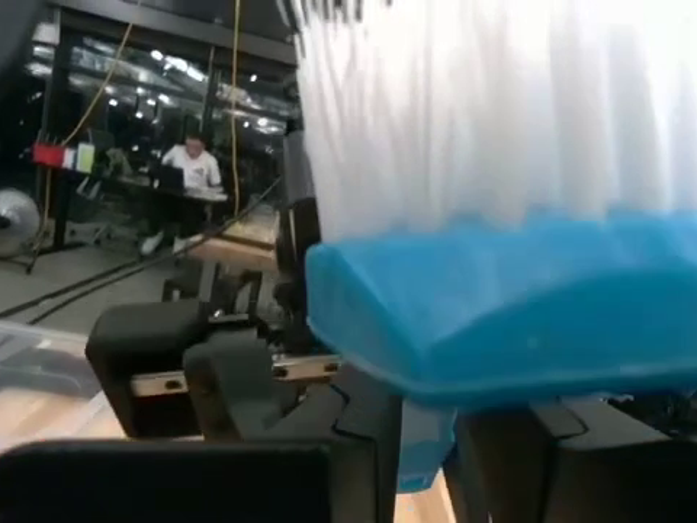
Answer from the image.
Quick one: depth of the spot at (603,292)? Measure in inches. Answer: 2 in
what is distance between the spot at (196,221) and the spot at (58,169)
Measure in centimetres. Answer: 111 cm
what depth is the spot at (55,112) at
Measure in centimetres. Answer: 419 cm
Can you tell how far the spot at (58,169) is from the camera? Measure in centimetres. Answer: 395 cm
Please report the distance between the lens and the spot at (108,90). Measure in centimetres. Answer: 417 cm
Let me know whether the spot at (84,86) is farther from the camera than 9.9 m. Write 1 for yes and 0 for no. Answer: 0
